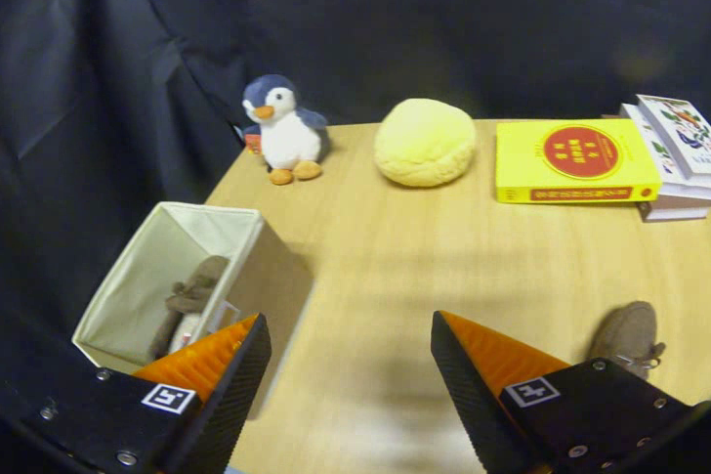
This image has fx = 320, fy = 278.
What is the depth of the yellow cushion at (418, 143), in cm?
50.2
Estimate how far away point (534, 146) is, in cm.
46.4
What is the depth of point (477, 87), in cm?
62.8
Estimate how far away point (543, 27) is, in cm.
46.0
